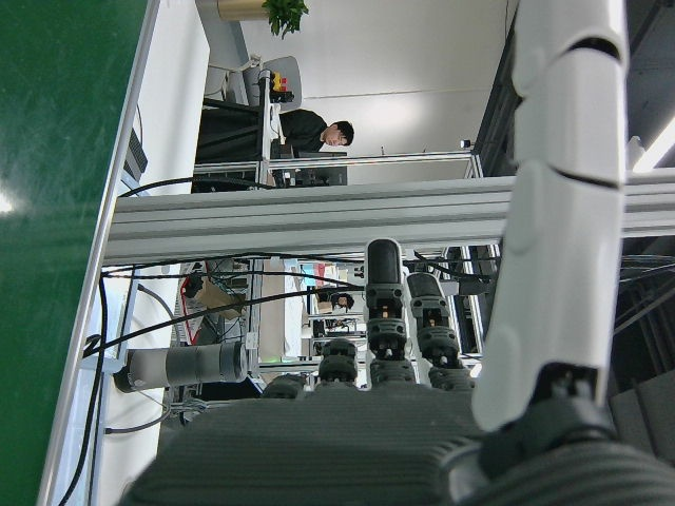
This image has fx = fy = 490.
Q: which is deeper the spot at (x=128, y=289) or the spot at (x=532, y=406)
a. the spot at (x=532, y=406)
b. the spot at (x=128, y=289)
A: b. the spot at (x=128, y=289)
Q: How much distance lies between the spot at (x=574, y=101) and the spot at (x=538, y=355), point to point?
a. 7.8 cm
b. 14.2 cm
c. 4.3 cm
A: c. 4.3 cm
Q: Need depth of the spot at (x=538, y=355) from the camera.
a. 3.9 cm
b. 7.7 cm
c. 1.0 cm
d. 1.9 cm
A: b. 7.7 cm
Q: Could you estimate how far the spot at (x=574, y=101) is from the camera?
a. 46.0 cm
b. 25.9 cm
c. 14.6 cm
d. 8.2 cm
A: d. 8.2 cm
